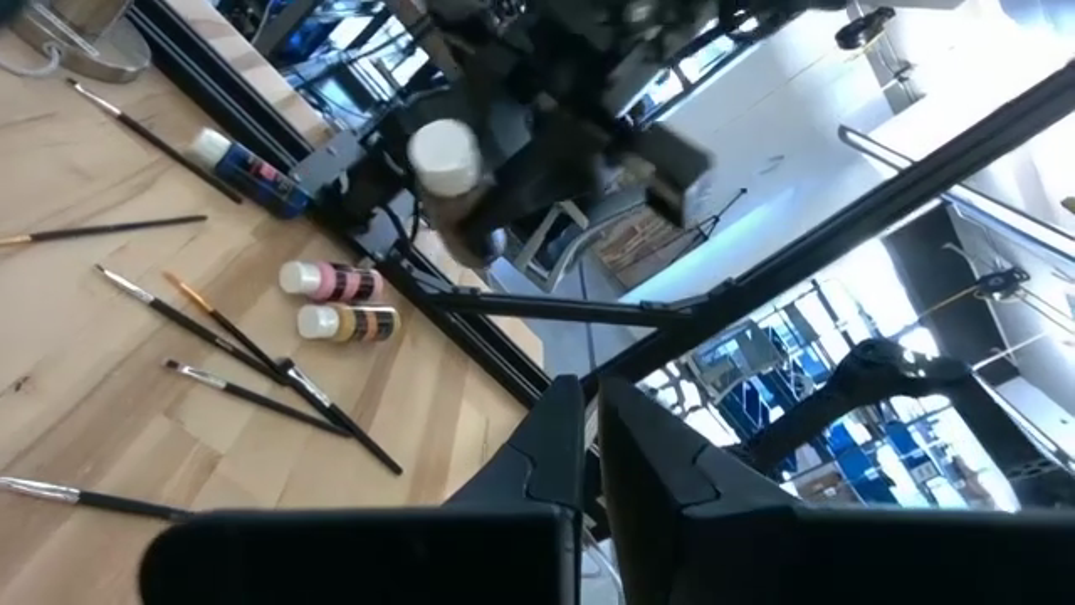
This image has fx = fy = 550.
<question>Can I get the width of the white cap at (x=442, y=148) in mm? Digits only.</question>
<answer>35</answer>
